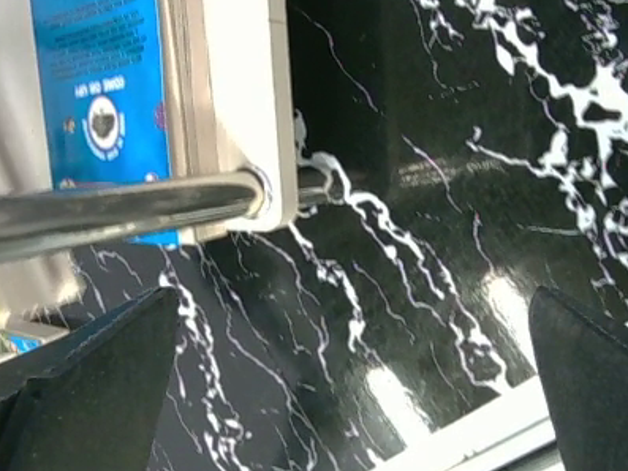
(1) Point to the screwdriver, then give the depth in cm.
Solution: I can't find the screwdriver in this picture.
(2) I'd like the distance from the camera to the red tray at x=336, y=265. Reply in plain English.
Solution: I can't see the red tray here.
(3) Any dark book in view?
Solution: No
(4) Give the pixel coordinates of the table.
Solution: x=559, y=71
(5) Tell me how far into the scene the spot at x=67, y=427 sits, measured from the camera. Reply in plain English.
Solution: The depth is 9.7 cm.
